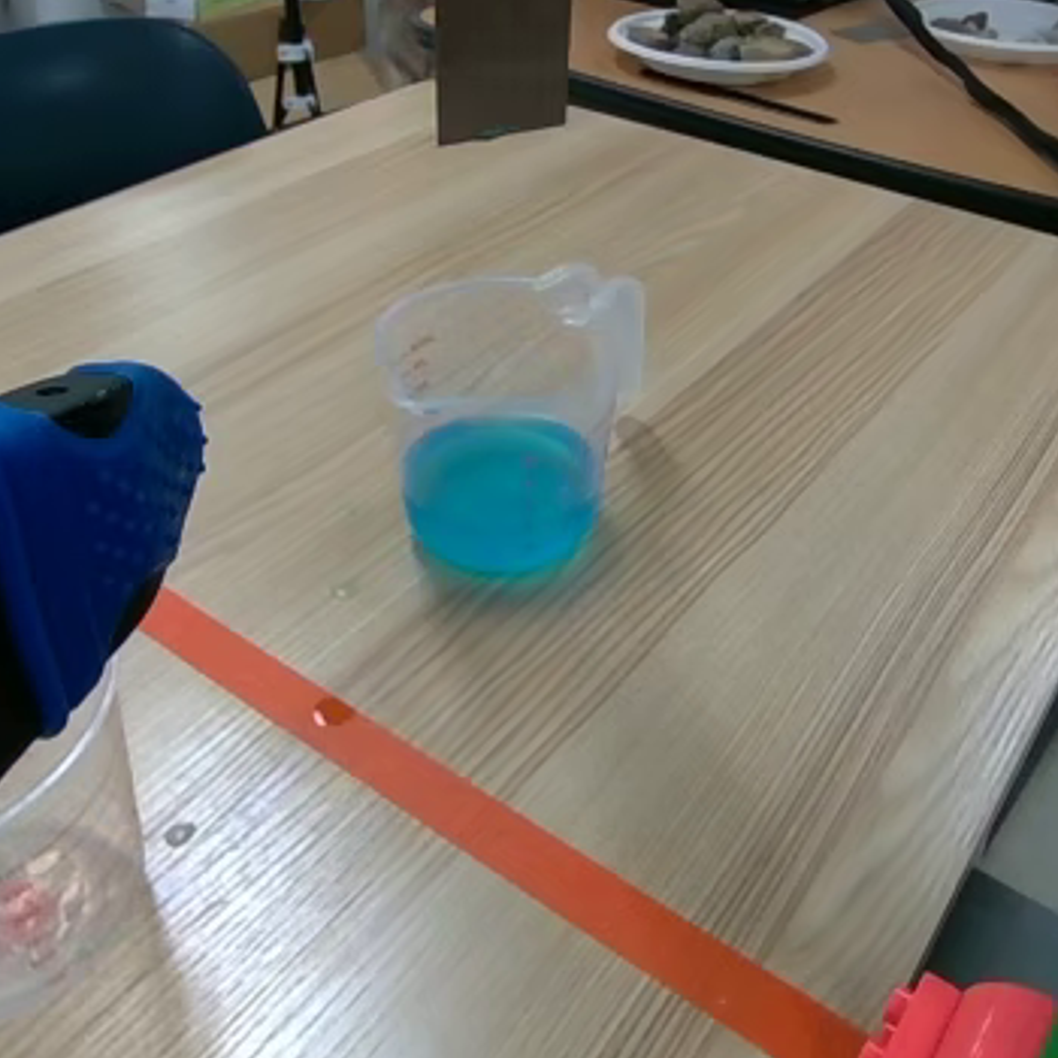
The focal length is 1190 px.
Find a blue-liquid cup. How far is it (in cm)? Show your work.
Location: (512, 370)
Edge pixels: (504, 278), (544, 566)
Span in the image = sqrt((544 - 504)^2 + (566 - 278)^2) = 291 px
Real span ≈ 11.2 cm
Distance = focal length * real span / span in the image = 1190 * 11.2 / 291 = 45.8 cm
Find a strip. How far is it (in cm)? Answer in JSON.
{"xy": [772, 1014], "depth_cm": 30.5}
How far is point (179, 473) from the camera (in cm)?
10.5
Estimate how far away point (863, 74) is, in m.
0.952
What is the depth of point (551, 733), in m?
0.383
